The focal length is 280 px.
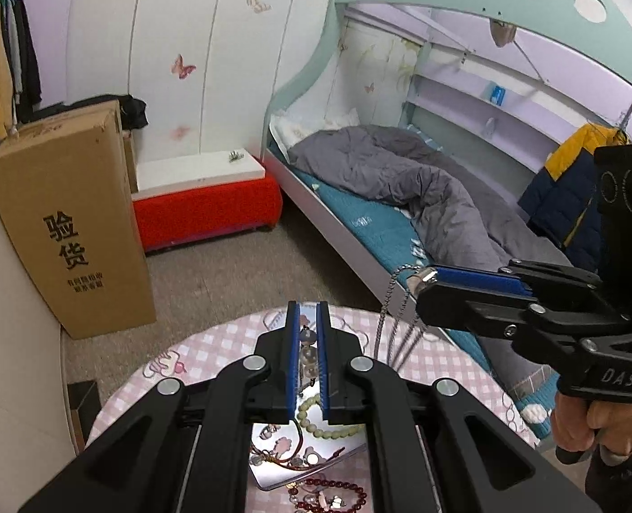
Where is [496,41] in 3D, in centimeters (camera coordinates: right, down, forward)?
(67.3, -76.7, 61.0)

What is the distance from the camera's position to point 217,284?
1233 mm

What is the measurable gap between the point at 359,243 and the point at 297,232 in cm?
66.5

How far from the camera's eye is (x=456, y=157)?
1.696m

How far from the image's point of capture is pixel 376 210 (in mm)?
1154

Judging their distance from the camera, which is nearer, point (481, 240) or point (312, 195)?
point (481, 240)

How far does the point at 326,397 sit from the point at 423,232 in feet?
3.562

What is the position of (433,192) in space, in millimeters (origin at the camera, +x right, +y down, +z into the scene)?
(478, -255, 1037)

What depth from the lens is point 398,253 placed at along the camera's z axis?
97.2cm

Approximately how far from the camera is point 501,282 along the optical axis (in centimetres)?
11.0

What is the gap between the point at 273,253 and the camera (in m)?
1.459

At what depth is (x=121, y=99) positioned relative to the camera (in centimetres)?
72.9

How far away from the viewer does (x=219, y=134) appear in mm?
1344

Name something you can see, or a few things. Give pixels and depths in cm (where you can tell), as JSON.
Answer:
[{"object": "tall cardboard box", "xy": [71, 216], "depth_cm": 55.8}, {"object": "grey quilt", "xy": [395, 176], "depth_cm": 114.2}, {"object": "round table", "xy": [198, 344], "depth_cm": 29.8}, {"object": "pale green bead bracelet", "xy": [329, 427]}, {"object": "red bench", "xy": [207, 206], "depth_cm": 121.8}, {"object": "chain", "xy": [390, 319]}]

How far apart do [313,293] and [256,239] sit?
18.06 inches

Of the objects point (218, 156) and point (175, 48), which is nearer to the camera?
point (175, 48)

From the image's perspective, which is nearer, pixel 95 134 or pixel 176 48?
pixel 95 134

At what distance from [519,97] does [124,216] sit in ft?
6.848
